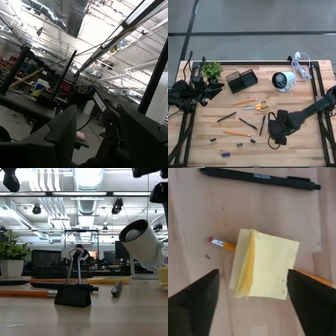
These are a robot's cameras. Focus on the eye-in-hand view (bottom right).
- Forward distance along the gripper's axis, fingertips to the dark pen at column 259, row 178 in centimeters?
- around 9.5 cm
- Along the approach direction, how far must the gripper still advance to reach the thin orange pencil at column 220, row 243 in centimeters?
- around 8.2 cm
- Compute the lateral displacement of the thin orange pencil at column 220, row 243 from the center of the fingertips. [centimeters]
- left: 3.7 cm
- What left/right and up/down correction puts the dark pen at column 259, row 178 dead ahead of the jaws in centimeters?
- right: 1.0 cm, up: 7.1 cm
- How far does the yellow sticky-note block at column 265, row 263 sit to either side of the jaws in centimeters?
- right: 1.7 cm
